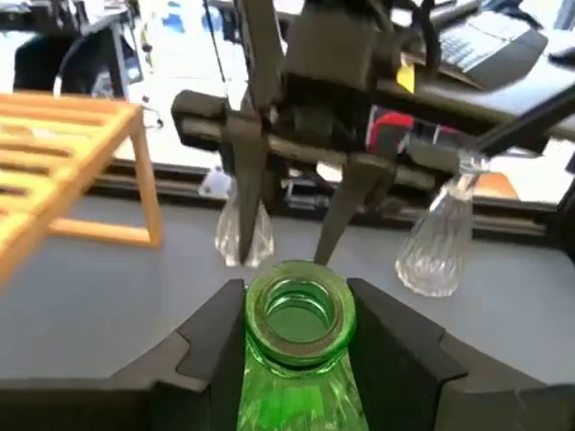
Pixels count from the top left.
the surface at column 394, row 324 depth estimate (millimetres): 79
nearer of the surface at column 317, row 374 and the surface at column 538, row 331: surface at column 317, row 374
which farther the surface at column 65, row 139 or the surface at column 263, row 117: surface at column 65, row 139
